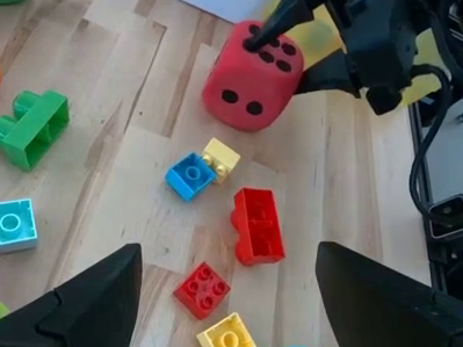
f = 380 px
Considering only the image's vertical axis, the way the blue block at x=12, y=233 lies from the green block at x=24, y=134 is down.
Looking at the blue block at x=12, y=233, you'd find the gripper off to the right in this shot.
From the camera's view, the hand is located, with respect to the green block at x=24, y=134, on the right.
